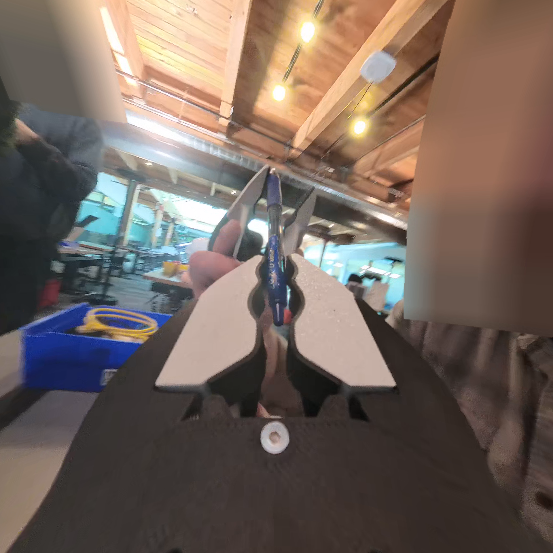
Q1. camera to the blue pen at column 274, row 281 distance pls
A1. The blue pen at column 274, row 281 sits about 12.5 cm away.

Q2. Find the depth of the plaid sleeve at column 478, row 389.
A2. Depth: 27.5 cm.

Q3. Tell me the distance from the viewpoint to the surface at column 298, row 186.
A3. It's about 419.7 cm away.

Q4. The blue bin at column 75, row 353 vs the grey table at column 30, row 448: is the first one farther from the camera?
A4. Yes

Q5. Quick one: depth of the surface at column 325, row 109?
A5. Close to 294.8 cm.

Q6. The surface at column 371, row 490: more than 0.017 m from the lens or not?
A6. Yes

